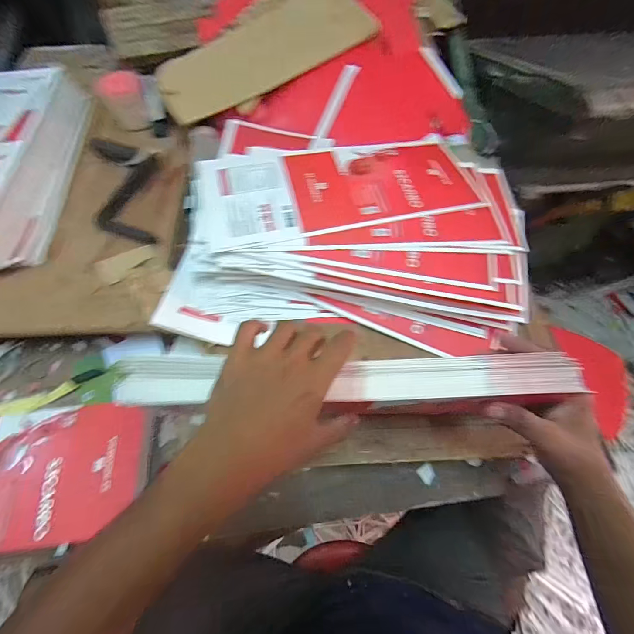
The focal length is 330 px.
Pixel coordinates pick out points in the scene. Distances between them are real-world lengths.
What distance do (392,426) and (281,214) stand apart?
11.98 inches

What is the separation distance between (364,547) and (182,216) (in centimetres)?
64.8

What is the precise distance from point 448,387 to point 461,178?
0.357 metres

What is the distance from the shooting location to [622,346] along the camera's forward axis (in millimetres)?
1255

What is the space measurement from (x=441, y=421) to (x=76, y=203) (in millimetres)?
628

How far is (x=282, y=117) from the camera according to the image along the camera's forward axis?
0.571 meters

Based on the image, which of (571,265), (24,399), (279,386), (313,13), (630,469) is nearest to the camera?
(279,386)

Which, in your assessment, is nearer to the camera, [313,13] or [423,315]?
[423,315]

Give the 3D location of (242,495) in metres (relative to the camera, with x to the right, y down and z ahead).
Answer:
(-0.050, 0.119, 0.217)

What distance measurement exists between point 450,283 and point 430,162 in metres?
0.212

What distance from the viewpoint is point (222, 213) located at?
1.436 feet

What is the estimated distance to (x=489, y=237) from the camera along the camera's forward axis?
43.6cm

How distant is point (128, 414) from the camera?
1.323ft

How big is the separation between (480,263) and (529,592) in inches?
41.11

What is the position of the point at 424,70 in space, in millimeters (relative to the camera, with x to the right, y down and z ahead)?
(210, -483, 641)

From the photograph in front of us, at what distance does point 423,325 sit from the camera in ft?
1.443

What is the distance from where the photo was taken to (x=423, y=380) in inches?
11.02

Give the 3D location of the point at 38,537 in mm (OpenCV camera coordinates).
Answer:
(-300, 237, 352)

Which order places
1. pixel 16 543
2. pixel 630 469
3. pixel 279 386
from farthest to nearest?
pixel 630 469 → pixel 16 543 → pixel 279 386

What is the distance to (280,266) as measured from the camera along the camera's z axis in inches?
16.79

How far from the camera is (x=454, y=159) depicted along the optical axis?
51.4 centimetres

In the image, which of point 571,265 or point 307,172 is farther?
point 571,265

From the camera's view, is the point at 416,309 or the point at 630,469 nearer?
the point at 416,309
